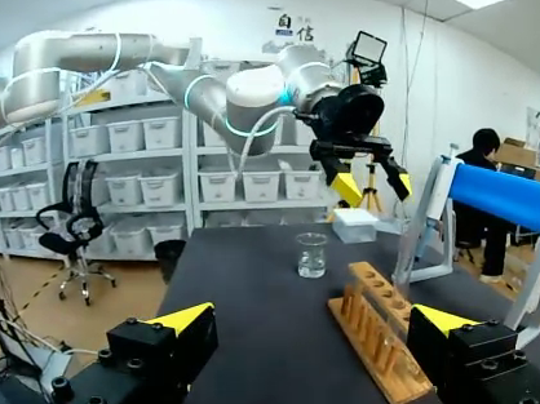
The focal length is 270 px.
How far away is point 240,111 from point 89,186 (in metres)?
1.705

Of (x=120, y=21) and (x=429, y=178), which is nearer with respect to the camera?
(x=429, y=178)

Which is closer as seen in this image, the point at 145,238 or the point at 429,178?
the point at 429,178

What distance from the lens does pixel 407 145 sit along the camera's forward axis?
101.42 inches

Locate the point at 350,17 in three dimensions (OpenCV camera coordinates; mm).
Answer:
(731, -1893, 2218)

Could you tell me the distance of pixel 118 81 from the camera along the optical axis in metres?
1.763

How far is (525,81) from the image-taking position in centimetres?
244.4

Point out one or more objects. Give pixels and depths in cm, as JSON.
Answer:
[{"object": "white box", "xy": [357, 226], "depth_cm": 72.8}, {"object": "rack", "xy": [380, 343], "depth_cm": 29.4}]

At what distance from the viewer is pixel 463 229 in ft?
4.637

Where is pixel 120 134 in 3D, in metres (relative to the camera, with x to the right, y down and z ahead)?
(-1.173, -0.517, 1.846)

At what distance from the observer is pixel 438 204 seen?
0.417 metres

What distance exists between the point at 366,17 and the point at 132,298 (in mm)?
3269

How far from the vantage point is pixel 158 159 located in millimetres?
2315

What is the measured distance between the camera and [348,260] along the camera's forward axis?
0.640m

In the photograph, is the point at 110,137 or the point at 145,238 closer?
the point at 110,137

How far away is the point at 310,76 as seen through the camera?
16.75 inches

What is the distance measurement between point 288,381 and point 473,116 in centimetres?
358.4

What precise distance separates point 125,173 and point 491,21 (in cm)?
405.4
